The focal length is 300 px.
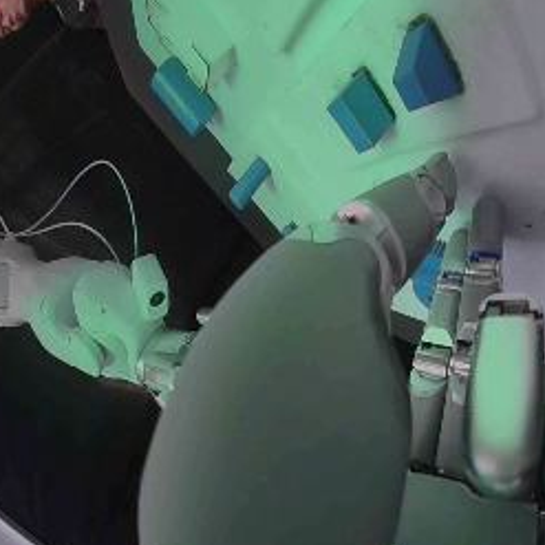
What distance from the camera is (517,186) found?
0.09 meters

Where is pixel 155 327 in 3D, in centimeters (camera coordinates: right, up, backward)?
(-14.2, -5.0, -35.5)

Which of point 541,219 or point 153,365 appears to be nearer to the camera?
point 541,219

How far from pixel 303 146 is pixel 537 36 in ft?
0.54

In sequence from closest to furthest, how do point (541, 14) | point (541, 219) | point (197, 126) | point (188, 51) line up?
point (541, 14), point (541, 219), point (188, 51), point (197, 126)

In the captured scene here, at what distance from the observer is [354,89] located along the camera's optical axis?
0.340 ft

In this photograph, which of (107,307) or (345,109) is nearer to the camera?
(345,109)

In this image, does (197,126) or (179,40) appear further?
(197,126)

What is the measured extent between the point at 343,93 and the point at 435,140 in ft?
0.13

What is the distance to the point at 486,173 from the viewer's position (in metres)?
0.10

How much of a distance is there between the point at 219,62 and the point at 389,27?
13.3 centimetres

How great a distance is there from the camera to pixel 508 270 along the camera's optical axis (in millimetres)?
118

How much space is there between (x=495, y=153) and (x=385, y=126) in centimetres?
4.4

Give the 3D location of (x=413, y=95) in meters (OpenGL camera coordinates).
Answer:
(0.039, 0.043, -0.076)

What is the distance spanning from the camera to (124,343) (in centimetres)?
33.9

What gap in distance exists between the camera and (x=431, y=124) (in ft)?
0.32

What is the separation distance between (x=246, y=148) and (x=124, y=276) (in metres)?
0.19

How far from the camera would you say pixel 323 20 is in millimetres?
114

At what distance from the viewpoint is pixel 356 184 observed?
0.604 feet

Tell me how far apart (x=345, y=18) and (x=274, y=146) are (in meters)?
0.13

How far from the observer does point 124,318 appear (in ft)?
1.09

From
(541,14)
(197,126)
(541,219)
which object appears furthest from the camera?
(197,126)

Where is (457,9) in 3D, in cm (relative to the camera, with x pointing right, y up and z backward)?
(4.6, 6.2, -6.1)
